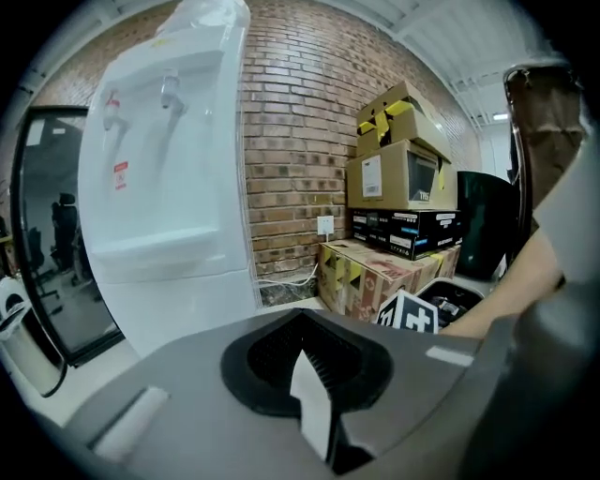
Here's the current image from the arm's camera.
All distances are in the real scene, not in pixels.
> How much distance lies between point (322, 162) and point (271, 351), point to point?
about 0.691 m
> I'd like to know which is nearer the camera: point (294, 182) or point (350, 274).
point (350, 274)
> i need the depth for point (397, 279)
about 0.295 m
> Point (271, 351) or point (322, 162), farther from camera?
point (322, 162)
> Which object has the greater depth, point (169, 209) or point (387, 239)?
point (387, 239)
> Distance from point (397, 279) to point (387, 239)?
about 0.237 m
